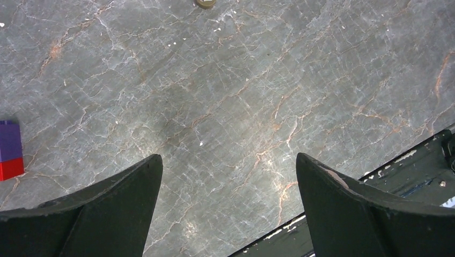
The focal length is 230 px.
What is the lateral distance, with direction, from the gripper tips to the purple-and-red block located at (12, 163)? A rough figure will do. The left-right offset of the purple-and-red block located at (12, 163) with respect to the end effector is 9 in to the left.
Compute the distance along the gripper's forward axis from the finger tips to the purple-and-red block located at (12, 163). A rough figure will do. The forward offset of the purple-and-red block located at (12, 163) from the gripper's fingertips along the approach axis is 2 in.
